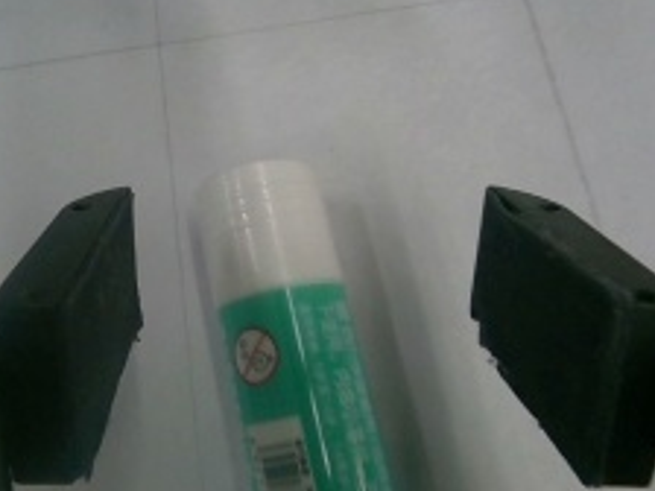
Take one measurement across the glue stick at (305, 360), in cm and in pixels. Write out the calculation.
Real size ~ 2.3 cm
Edges: (233, 376), (355, 349)
Apparent size = sqrt((355 - 233)**2 + (376 - 349)**2) = 125 px
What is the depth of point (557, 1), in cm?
15.7
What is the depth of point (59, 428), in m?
0.070
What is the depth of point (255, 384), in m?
0.111
